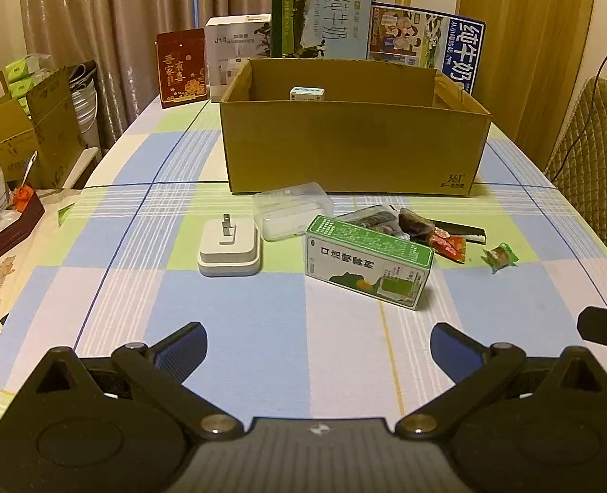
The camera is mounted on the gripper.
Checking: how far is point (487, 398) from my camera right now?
Around 66 millimetres.

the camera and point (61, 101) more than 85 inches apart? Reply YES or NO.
NO

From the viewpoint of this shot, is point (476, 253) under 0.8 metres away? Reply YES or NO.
YES

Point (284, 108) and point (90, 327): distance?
The distance is about 313 millimetres.

